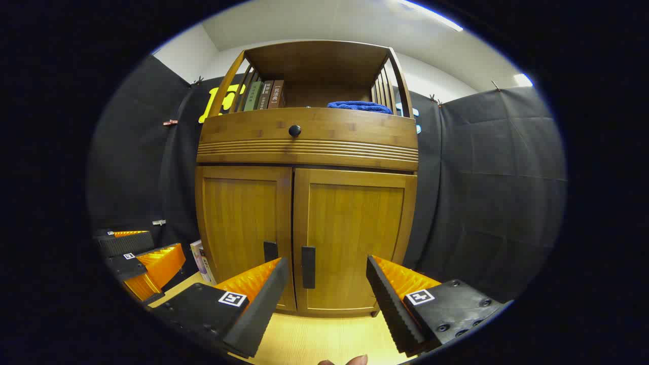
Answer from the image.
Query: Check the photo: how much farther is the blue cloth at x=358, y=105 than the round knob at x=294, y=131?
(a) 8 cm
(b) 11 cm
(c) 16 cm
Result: (c)
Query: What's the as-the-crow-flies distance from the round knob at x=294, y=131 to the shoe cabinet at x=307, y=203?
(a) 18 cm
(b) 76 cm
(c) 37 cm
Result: (a)
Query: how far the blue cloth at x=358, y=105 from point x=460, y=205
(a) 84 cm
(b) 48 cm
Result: (a)
